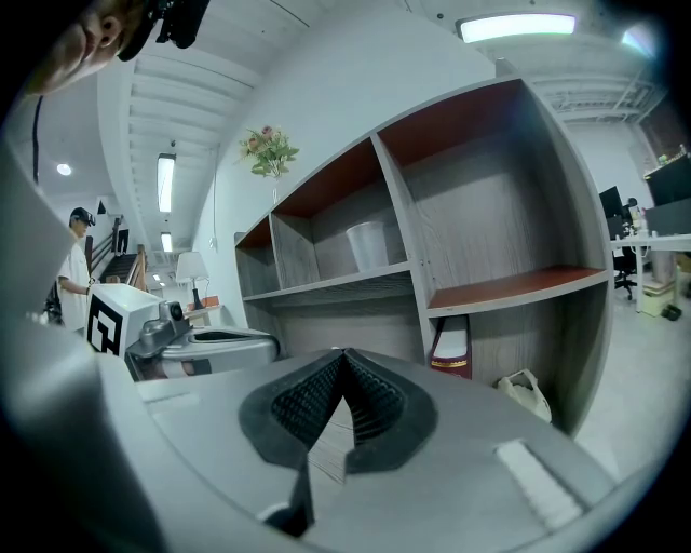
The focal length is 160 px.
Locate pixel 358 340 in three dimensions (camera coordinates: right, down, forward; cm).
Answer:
(3.4, 18.1, 41.7)

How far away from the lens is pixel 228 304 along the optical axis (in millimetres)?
1139

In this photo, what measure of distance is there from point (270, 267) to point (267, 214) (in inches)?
11.44

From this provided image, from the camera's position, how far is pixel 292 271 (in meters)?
0.409

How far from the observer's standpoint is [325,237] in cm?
45.3

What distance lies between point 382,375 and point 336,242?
38.7 centimetres

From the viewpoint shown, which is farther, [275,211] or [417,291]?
[275,211]

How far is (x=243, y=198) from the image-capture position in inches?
33.18

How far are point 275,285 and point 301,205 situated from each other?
1.175 ft

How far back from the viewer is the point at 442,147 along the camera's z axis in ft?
0.795

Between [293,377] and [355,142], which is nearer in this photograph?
[293,377]

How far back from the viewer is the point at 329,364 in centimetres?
8.6

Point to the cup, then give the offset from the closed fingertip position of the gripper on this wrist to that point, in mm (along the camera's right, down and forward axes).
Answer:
(367, 245), offset (42, -98, 156)

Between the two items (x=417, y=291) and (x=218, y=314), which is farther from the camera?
(x=218, y=314)

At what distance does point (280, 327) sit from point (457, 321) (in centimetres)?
62.9

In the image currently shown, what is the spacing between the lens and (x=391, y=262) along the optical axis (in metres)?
0.349

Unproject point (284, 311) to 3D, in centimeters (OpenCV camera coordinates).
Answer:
(-24.1, 14.9, 60.4)

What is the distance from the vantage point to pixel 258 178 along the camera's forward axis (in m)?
0.725
